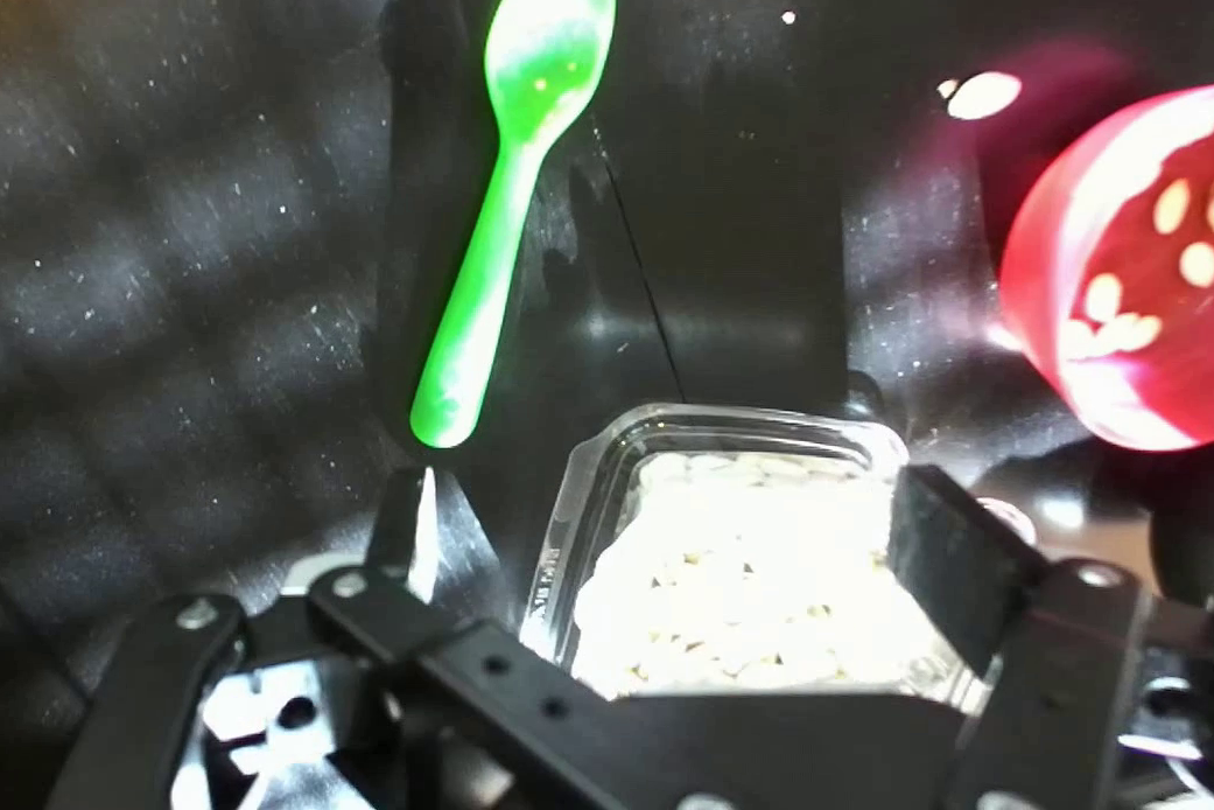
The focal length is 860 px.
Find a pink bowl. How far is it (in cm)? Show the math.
Location: (1048, 262)
Endpoints: (1121, 110), (1121, 446)
Span in the image = 446 - 110 = 336 px
True span ≈ 10.9 cm
Distance = focal length × true span / span in the image = 860 × 10.9 / 336 = 27.9 cm
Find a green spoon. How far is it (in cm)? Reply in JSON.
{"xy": [489, 262], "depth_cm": 26.1}
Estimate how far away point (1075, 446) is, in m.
0.343
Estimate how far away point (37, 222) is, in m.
0.245
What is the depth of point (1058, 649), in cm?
9.3
